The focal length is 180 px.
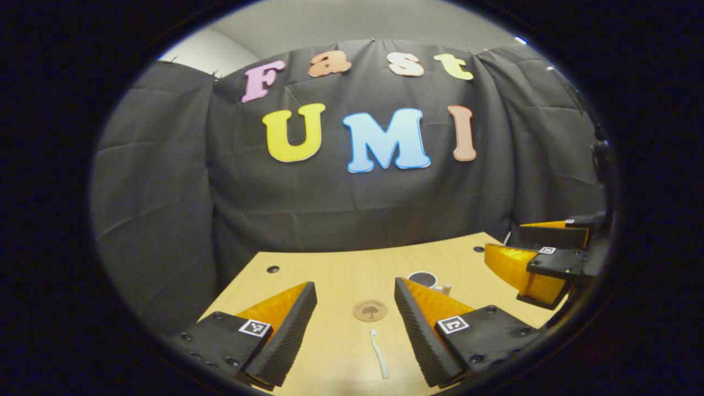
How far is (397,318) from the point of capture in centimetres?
37.3

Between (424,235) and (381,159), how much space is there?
19.26 inches

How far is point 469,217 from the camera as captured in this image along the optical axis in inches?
31.39

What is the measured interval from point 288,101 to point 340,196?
63.6 cm

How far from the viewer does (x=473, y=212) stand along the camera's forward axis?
0.790 meters

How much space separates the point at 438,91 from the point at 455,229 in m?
0.848

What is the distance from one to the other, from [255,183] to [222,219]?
1.283 ft

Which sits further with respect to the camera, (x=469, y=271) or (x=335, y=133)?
(x=335, y=133)

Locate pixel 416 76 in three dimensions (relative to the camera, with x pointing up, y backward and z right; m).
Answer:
(0.743, -0.692, 0.340)

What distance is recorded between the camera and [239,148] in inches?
32.22

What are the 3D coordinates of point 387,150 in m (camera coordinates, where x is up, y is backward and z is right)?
(0.247, -0.780, 0.162)

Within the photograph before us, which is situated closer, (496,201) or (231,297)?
(231,297)

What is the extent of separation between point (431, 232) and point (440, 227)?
0.053m

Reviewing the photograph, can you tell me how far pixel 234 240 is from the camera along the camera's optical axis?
3.040 feet

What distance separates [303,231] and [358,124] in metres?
0.662

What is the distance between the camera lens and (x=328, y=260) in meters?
0.721

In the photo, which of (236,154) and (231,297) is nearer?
(231,297)

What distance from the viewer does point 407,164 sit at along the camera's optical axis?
788 millimetres

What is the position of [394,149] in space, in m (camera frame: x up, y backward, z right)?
(0.258, -0.788, 0.199)

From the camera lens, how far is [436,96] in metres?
0.706

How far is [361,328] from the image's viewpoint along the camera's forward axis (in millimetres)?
348
